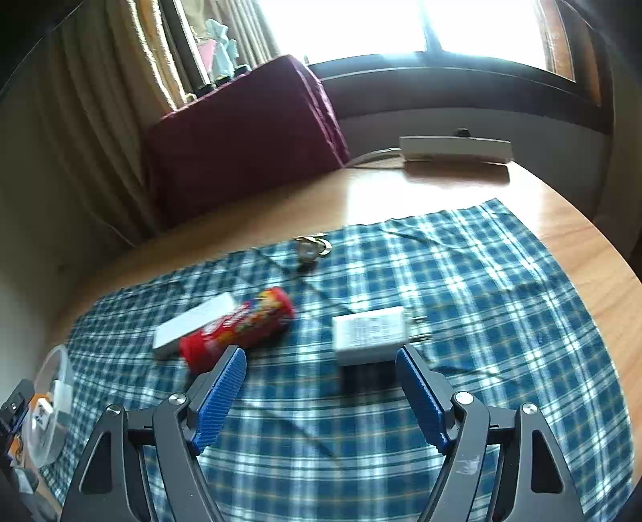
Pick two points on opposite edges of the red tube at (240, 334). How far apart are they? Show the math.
Physical size ≈ 2.8 cm
Edge pixels: (228, 314), (248, 348)
Size in pixels = √((248 - 228)² + (348 - 314)²) = 39 px
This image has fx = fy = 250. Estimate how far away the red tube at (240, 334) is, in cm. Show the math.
Distance from the camera = focal length · physical size / size in pixels = 250 · 2.8 / 39 = 17.9 cm
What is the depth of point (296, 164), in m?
0.400
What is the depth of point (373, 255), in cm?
21.8
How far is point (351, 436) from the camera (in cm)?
12.0
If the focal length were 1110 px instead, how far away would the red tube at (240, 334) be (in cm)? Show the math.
Distance from the camera = focal length · physical size / size in pixels = 1110 · 2.8 / 39 = 79.7 cm
